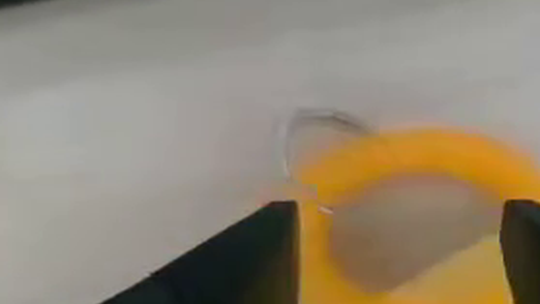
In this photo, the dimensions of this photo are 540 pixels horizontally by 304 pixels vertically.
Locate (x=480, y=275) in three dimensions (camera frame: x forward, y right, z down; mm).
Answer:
(113, 39, 23)

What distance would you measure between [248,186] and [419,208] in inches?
1.24

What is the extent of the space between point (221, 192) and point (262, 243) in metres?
0.031

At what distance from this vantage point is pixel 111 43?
0.119 meters

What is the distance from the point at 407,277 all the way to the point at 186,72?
55 millimetres

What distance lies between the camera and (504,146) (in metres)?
0.114

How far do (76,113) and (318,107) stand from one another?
44 mm

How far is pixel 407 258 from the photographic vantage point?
0.114m

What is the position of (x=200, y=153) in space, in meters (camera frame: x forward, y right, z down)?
(0.115, -0.012, 0.000)

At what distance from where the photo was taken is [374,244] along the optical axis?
114mm

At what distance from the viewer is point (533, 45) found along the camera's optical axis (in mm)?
115

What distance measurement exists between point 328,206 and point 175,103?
3.4cm

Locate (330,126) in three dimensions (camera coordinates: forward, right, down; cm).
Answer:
(11.6, 1.1, -0.5)

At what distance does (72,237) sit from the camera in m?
0.113

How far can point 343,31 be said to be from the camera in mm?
118

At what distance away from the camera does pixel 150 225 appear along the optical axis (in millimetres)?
113

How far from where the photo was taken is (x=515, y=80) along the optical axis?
0.377 ft
